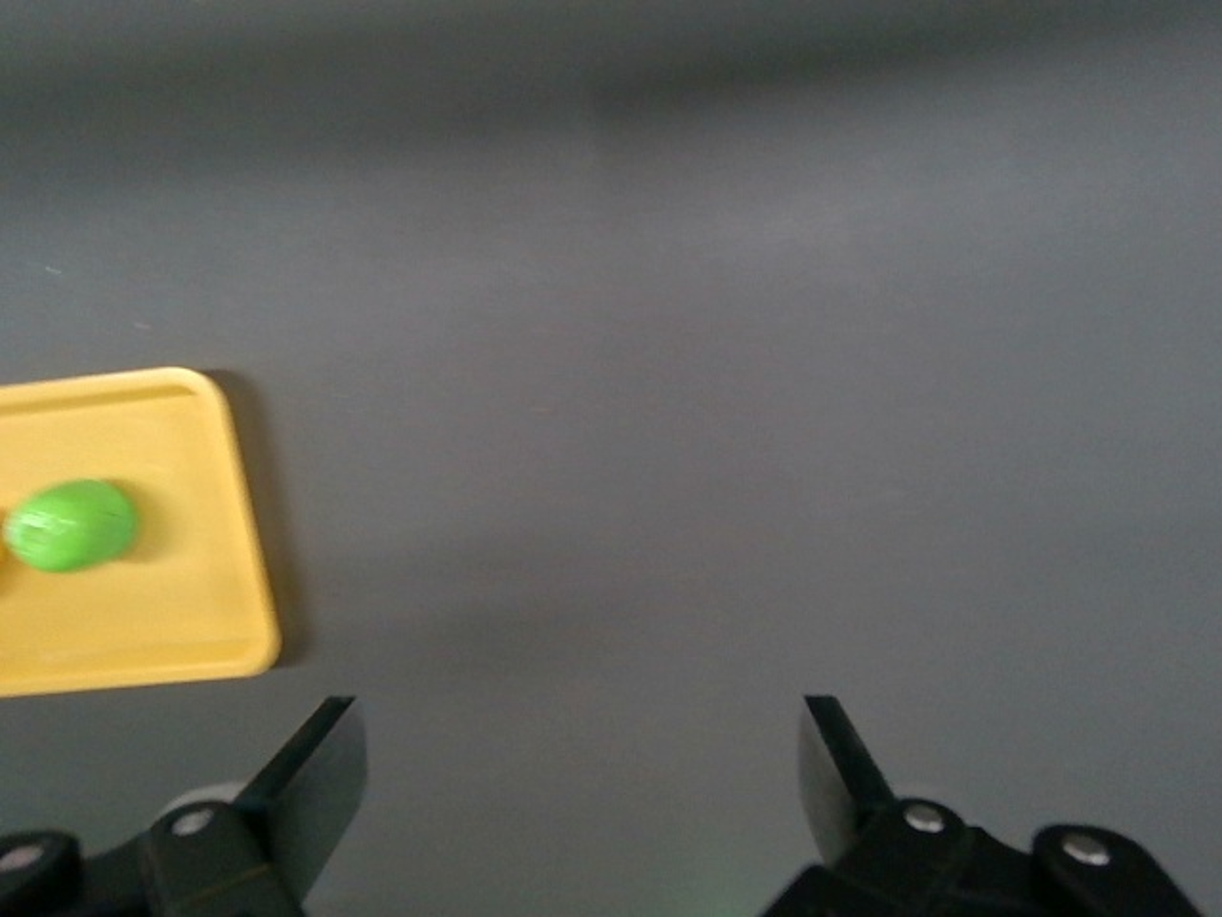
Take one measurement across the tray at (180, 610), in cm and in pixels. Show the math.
Actual span ≈ 26.6 cm
Opposite edges: (114, 374), (141, 682)
Span in the image = √((141 - 114)² + (682 - 374)²) = 309 px
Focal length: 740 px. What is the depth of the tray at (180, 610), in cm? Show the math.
Distance = focal length × actual span / span in the image = 740 × 26.6 / 309 = 63.7 cm
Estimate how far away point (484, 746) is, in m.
0.66
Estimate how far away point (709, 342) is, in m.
0.58
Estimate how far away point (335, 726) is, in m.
0.14
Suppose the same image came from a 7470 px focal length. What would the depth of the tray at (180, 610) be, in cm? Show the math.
Distance = focal length × actual span / span in the image = 7470 × 26.6 / 309 = 643.0 cm
